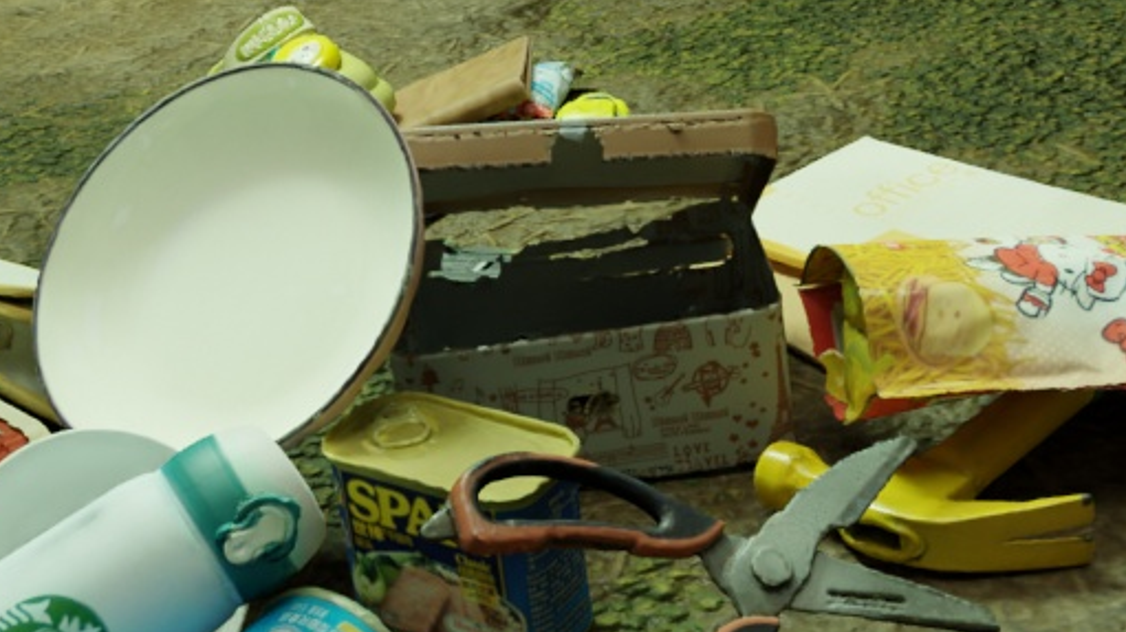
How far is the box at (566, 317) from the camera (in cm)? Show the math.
Edges: (389, 360), (787, 360)
Real span: about 18.1 cm
Span in pixels = 787 - 389 = 398 px
Focal length: about 2020 px
Distance = focal length * real span / span in pixels = 2020 * 18.1 / 398 = 91.9 cm
